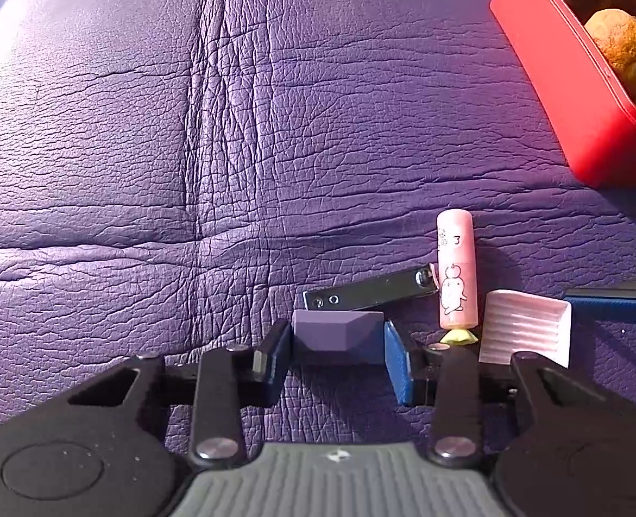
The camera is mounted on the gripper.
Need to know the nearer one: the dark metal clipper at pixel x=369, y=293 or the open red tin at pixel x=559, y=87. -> The dark metal clipper.
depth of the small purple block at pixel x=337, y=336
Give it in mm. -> Approx. 152 millimetres.
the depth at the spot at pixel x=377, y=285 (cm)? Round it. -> Approx. 17 centimetres.
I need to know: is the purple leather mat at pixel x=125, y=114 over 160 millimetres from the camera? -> Yes.
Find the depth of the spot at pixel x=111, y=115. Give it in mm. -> Approx. 217 millimetres.
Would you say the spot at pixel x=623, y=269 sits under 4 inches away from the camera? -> No.
